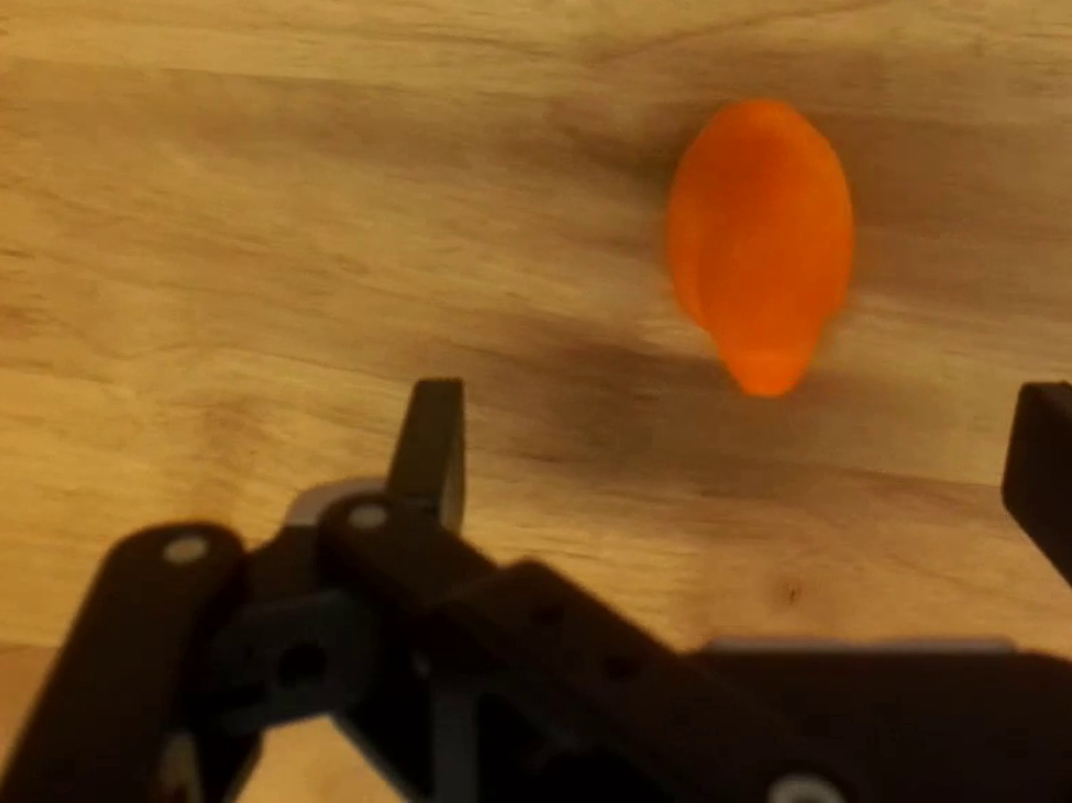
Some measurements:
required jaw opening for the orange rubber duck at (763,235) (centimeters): 3.4
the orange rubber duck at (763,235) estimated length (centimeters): 5.6
